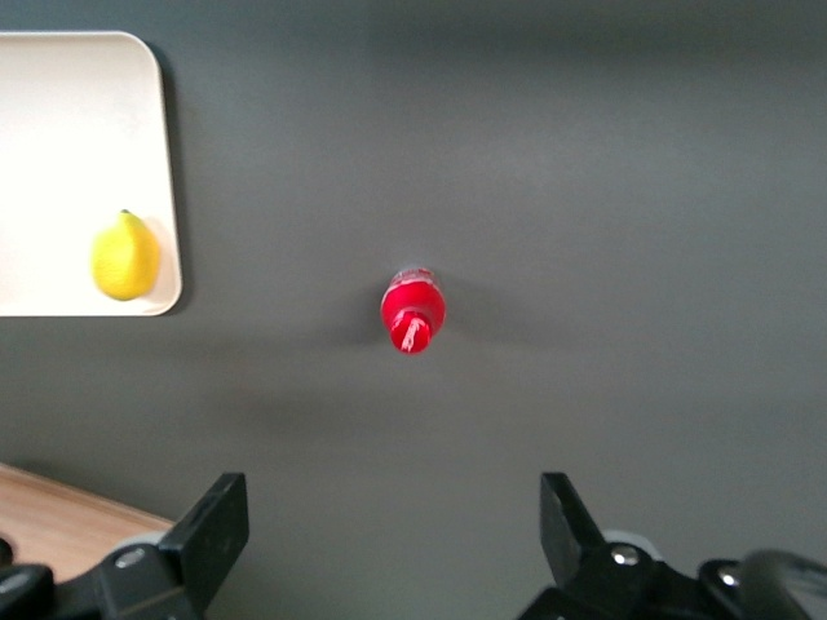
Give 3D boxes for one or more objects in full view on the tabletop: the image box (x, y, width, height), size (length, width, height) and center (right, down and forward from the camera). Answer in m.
1. red bottle: [381, 267, 65, 87], [0.044, 0.040, 0.182], [0.001, -0.009, 0.408] m

